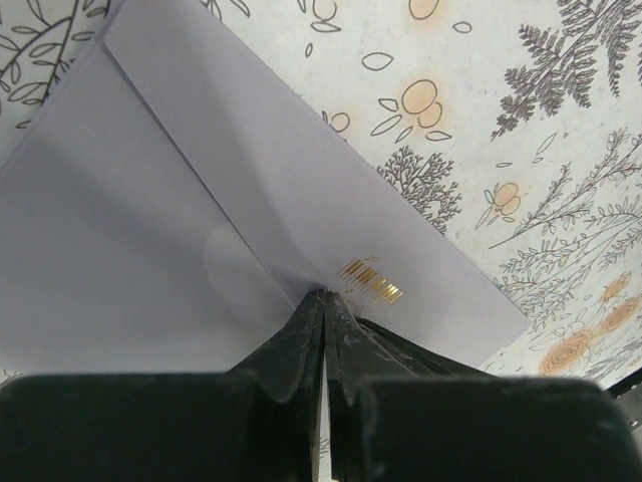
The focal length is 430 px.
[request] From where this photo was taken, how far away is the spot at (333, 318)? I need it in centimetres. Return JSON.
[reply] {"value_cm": 11.2}
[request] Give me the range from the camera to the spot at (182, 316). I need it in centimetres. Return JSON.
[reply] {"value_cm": 13.5}
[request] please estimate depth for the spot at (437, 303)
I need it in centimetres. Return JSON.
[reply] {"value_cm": 18.0}
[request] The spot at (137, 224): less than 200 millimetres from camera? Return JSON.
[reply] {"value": true}
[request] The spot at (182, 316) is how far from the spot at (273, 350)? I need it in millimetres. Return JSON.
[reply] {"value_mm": 55}
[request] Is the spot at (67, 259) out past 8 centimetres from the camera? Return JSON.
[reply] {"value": true}
